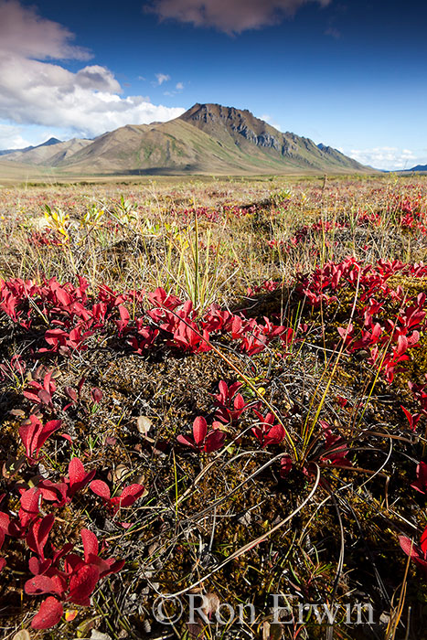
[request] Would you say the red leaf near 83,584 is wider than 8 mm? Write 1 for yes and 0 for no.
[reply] 1
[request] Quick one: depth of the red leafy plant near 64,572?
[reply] 263 mm
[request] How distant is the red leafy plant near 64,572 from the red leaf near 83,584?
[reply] 17 mm
